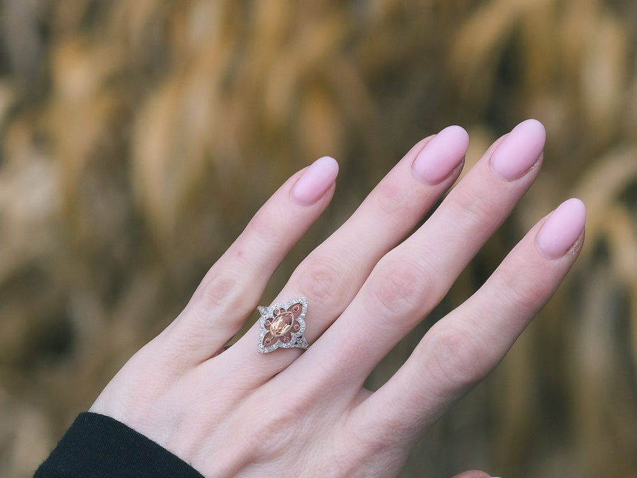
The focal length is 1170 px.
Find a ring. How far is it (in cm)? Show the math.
Position in the image: (283, 326)
Endpoints: (261, 353), (306, 298)
Size in pixels = sqrt((306 - 261)**2 + (353 - 298)**2) = 71 px
True size ~ 1.9 cm
Distance = focal length * true size / size in pixels = 1170 * 1.9 / 71 = 31.3 cm
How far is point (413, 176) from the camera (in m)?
0.317
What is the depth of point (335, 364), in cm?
30.9
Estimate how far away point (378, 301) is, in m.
0.309
